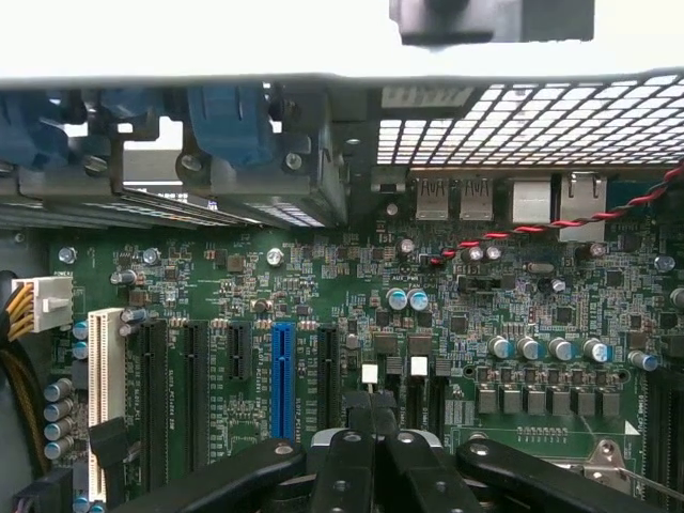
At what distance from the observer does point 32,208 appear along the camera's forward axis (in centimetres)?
11.4

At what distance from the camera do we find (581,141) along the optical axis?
118 millimetres

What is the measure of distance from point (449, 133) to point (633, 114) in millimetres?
41

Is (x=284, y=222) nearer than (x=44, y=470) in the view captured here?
Yes

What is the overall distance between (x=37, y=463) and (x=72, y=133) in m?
0.192

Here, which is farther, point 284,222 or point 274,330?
point 274,330

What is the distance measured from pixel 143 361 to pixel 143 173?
13.0 cm

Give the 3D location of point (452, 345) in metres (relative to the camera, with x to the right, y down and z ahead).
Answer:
(0.050, 0.038, 0.188)

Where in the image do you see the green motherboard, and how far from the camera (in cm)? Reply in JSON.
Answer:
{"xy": [353, 277], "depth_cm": 19.1}

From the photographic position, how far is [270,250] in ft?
0.631

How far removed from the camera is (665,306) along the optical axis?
0.596ft

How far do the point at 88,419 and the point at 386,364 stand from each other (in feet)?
0.482

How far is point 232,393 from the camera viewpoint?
7.69 inches

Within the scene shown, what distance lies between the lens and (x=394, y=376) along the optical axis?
0.175m

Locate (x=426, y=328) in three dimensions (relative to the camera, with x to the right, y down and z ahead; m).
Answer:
(0.039, 0.030, 0.189)

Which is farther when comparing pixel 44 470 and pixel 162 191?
pixel 44 470

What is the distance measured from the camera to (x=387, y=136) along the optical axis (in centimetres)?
11.6

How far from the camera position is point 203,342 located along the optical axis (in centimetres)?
19.0
